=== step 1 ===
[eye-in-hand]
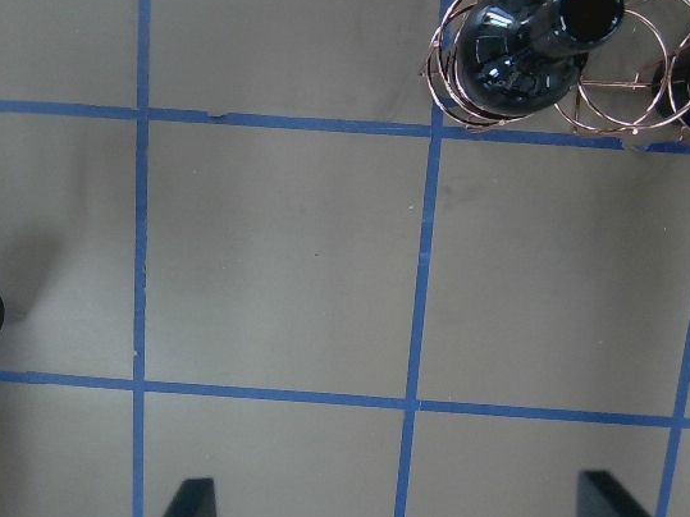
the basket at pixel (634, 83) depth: 0.475m
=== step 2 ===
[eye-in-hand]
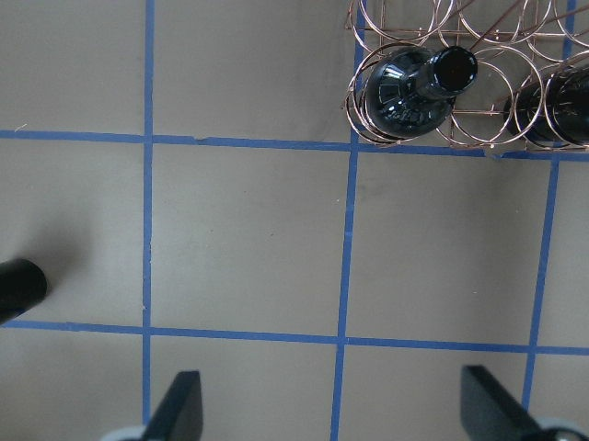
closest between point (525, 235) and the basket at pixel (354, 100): the basket at pixel (354, 100)
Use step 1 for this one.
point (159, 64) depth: 0.490m
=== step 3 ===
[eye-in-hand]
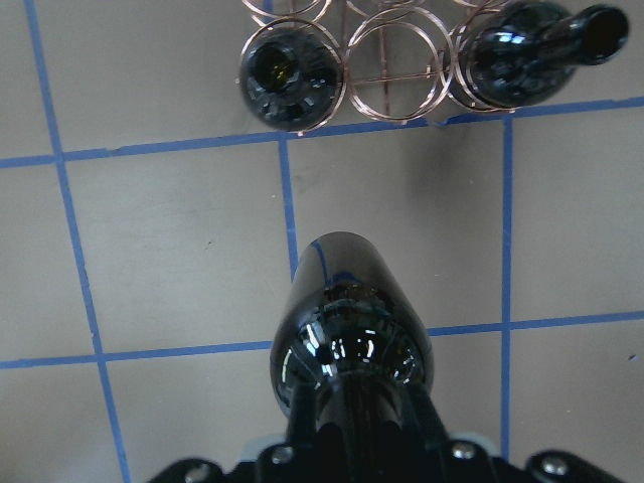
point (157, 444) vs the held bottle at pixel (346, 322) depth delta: 0.413m
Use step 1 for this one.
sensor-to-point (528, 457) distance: 0.533m
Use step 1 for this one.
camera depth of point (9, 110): 0.501m
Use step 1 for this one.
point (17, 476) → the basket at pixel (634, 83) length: 0.647m
